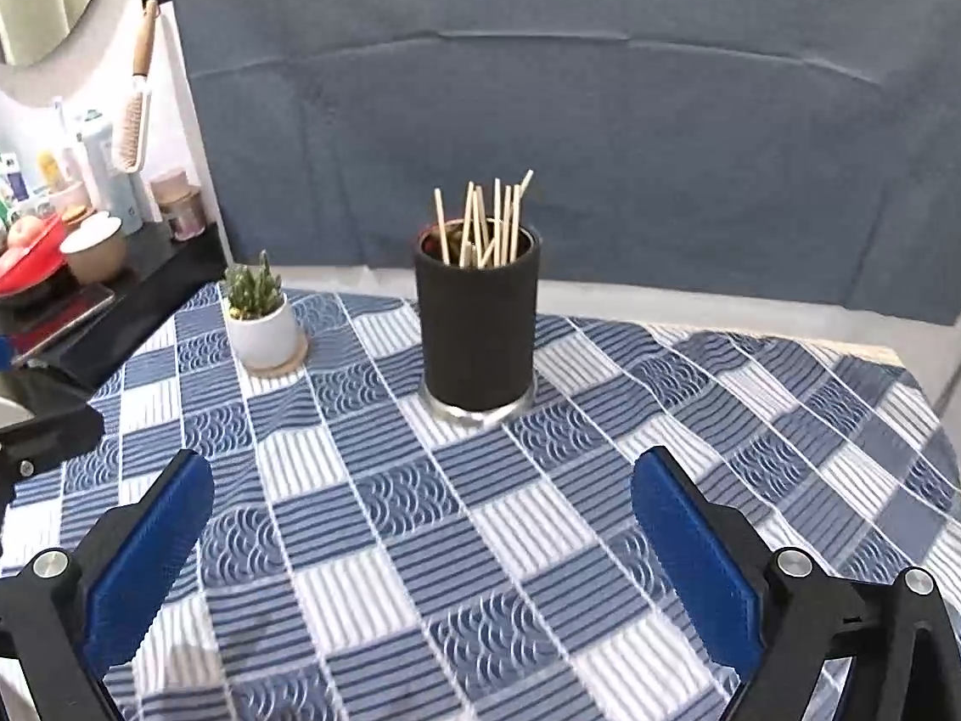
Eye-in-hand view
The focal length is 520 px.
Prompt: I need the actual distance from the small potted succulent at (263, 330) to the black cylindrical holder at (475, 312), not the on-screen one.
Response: It's about 23.2 centimeters.

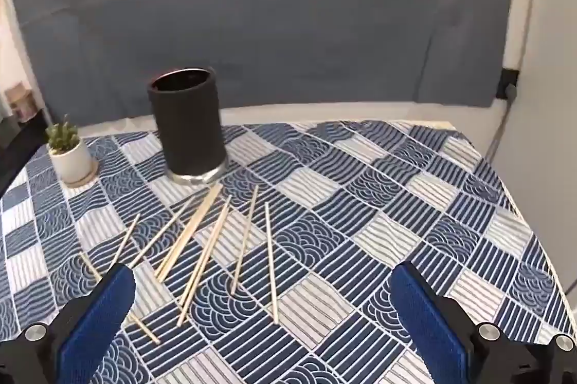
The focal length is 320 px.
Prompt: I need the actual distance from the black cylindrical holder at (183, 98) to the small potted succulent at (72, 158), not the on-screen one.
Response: It's about 25.2 centimeters.

